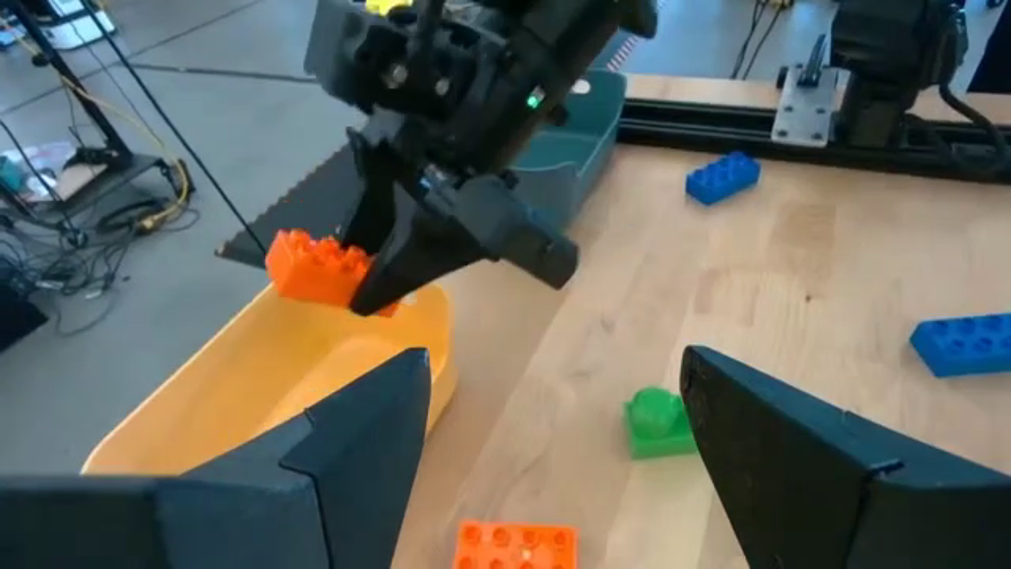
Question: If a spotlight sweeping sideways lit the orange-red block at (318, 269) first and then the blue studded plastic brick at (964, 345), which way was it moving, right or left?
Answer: right

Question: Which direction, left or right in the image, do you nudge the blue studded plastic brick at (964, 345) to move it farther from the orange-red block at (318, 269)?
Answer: right

